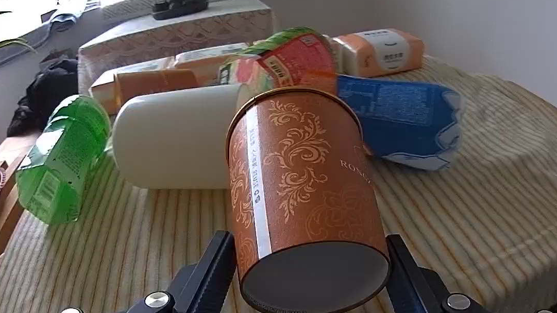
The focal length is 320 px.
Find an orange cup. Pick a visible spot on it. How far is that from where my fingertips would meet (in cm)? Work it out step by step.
Where the fingertips would meet: pixel (307, 236), depth: about 13.1 cm
Orange cup: pixel (310, 247), depth: about 9.0 cm
Ahead = object depth - fingertip depth = 9.0 - 13.1 = -4.1 cm
Right of the fingertips: about 0.1 cm
Down from the fingertips: about -0.7 cm
Distance = sqrt(ahead^2 + right^2 + down^2) = sqrt((-4.1)^2 + 0.1^2 + (-0.7)^2) = 4.2 cm
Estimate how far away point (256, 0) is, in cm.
125.9
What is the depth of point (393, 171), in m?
0.245
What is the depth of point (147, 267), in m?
0.169
